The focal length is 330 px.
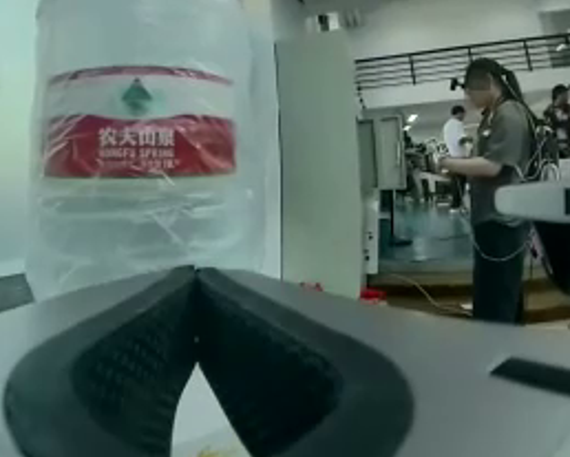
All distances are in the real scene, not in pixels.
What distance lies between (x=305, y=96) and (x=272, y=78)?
8.81 inches

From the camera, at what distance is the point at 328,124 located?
178.6cm

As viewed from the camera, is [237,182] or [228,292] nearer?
[228,292]

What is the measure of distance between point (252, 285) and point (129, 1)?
281 millimetres

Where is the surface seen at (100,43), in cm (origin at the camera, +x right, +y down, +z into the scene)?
(-16.0, -15.7, 23.1)

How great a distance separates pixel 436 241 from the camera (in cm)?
371.9

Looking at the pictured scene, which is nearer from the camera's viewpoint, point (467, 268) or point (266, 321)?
point (266, 321)

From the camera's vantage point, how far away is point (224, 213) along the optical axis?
0.320 meters

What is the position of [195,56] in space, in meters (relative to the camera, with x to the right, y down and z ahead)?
(-0.080, -0.159, 0.276)

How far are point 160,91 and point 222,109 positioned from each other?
0.070 metres

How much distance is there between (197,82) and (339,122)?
5.218ft

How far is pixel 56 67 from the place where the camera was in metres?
0.235

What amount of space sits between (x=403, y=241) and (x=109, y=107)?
377.4 cm

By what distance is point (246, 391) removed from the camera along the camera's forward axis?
10.1cm

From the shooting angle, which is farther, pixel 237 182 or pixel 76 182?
pixel 237 182

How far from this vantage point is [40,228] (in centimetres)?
25.8

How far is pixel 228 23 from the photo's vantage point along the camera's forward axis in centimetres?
30.9

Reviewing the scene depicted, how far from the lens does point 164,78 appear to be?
10.17 inches

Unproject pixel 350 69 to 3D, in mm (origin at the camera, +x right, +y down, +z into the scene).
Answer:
(387, -821, 1696)

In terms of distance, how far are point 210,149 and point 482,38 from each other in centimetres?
752.5

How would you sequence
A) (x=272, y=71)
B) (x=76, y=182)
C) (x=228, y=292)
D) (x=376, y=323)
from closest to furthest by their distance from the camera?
1. (x=376, y=323)
2. (x=228, y=292)
3. (x=76, y=182)
4. (x=272, y=71)

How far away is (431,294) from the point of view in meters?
2.664

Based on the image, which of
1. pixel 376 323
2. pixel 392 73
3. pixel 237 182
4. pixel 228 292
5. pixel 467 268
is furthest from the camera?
pixel 392 73
